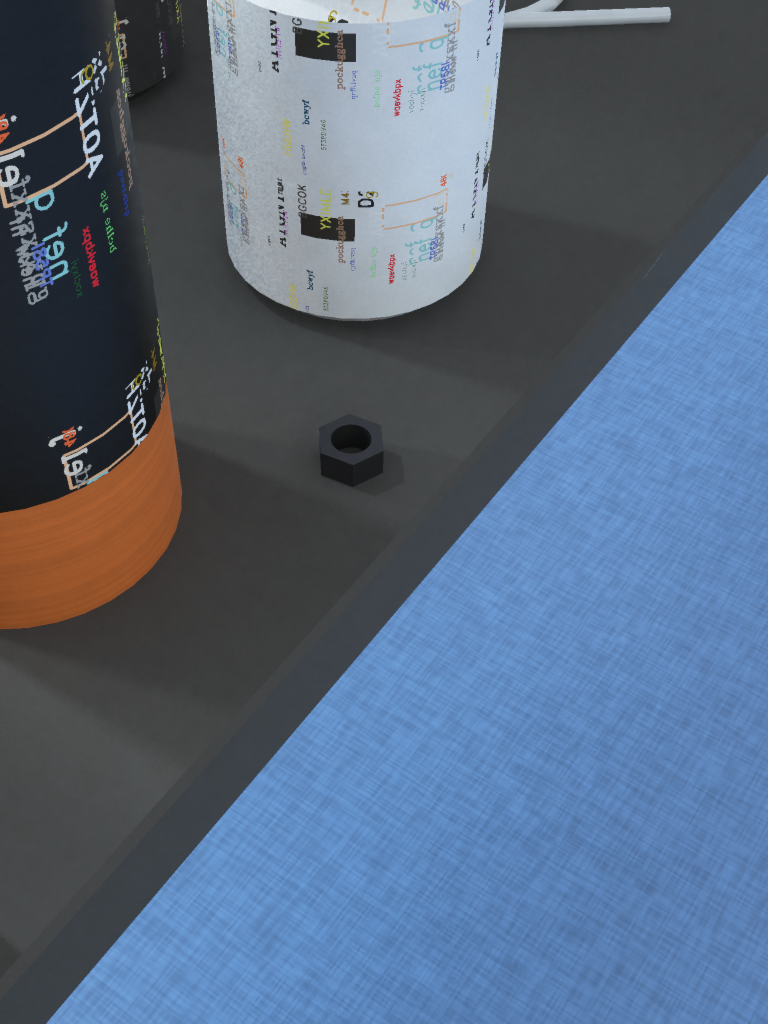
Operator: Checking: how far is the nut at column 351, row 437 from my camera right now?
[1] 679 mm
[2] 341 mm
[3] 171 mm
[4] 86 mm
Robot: 2
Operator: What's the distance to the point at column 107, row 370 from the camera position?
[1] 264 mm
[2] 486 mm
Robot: 1
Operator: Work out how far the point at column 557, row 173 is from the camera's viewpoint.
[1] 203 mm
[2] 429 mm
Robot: 2
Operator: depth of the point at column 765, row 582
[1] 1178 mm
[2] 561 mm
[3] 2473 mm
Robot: 1
